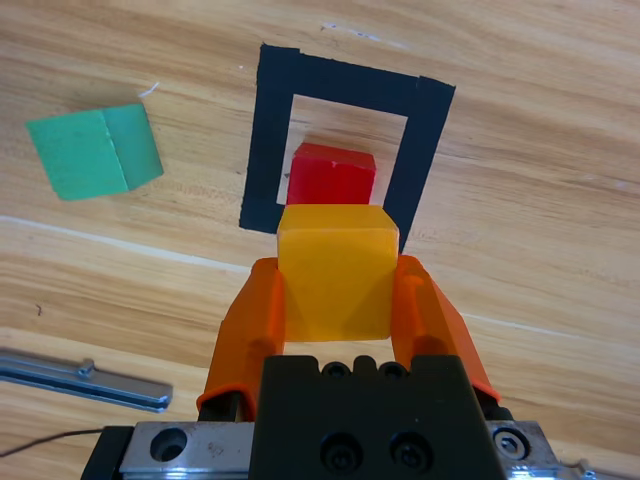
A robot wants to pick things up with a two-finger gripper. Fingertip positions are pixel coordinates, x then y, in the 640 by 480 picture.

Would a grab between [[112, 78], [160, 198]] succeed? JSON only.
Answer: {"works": true}

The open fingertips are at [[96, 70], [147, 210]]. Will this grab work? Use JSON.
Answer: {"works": true}

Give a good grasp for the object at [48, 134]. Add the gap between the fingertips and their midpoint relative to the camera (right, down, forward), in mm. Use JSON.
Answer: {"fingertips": [[91, 209], [111, 67]], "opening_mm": 83, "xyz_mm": [-122, -58, 216]}

